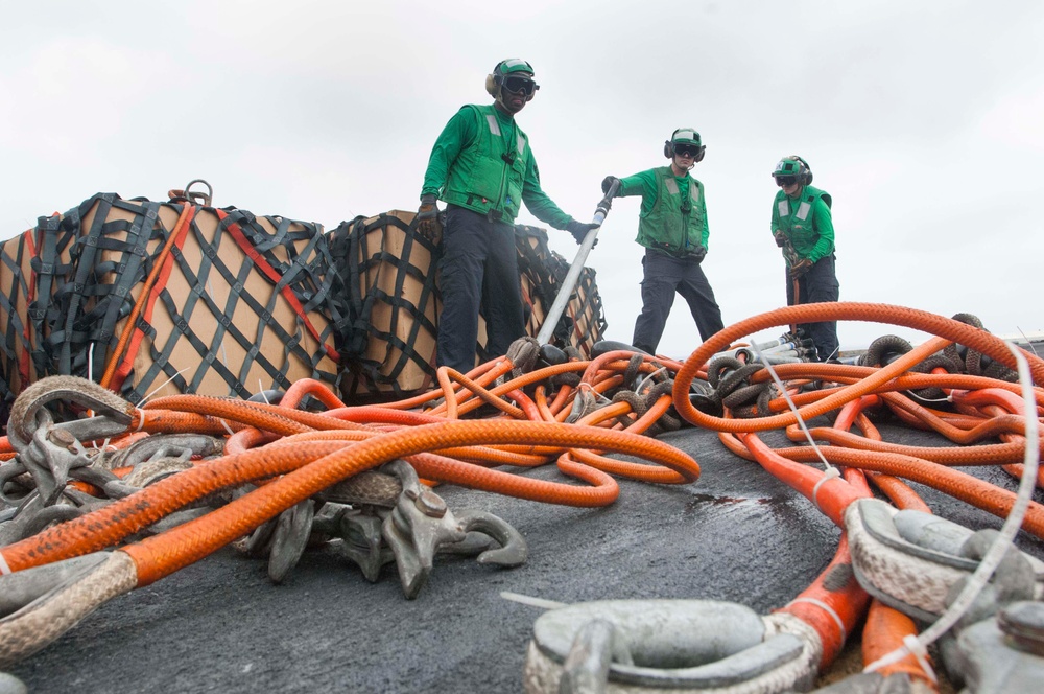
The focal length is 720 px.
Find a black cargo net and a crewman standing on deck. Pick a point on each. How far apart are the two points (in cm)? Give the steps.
Black cargo net: at (400, 304), depth ~ 372.1 cm
Crewman standing on deck: at (485, 215), depth ~ 381.5 cm
Gap in the image plane ~ 64.2 cm
Depth gap = 381.5 - 372.1 = 9.4 cm
Straight-line distance = sqrt(gap in the image plane**2 + depth gap**2) = sqrt(64.2**2 + 9.4**2) = 64.9 cm
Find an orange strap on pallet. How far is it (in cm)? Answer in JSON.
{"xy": [146, 302], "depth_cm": 296.7}
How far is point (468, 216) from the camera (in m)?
3.781
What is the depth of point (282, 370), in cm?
345.2
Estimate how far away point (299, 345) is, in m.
3.525
